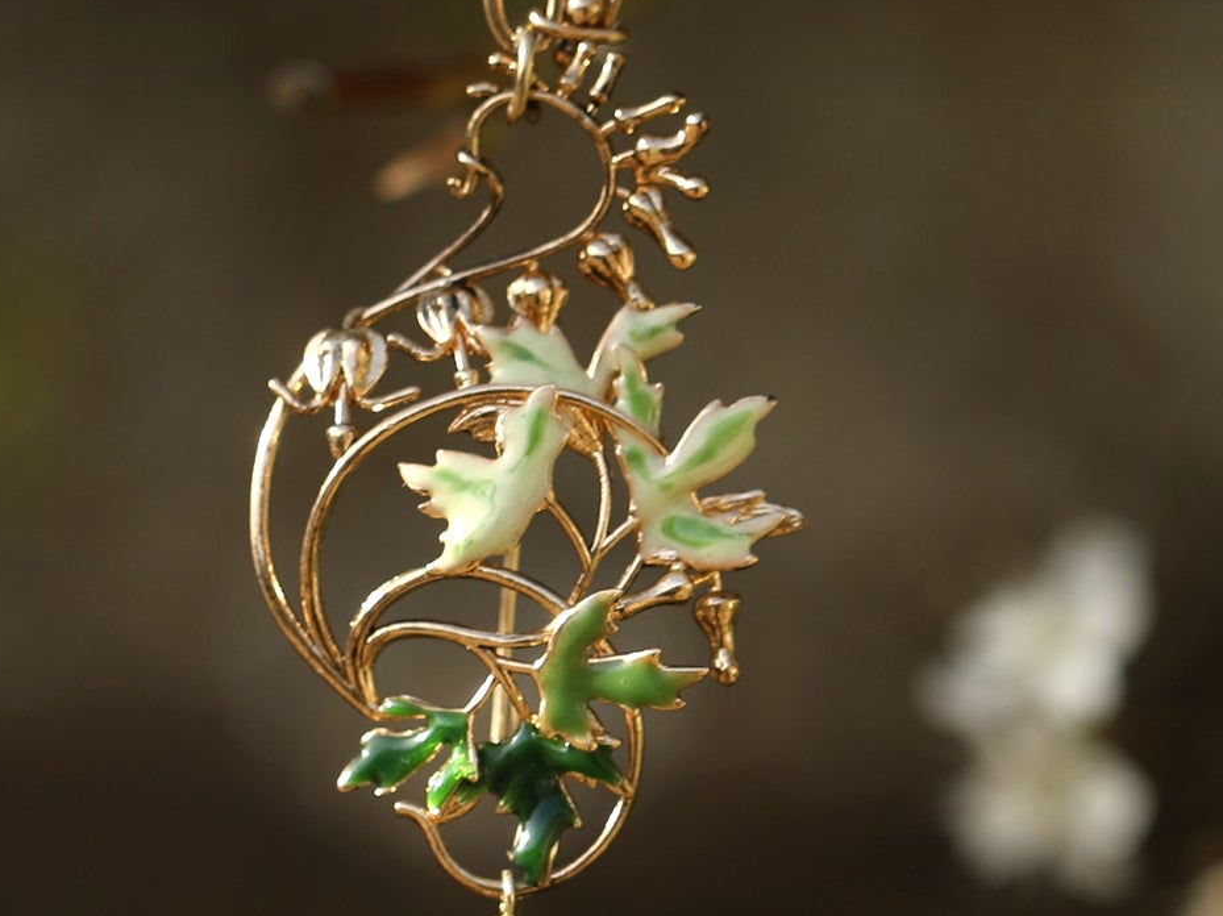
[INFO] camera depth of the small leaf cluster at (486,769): 7.0 in
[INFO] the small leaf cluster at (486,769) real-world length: 0.6 in
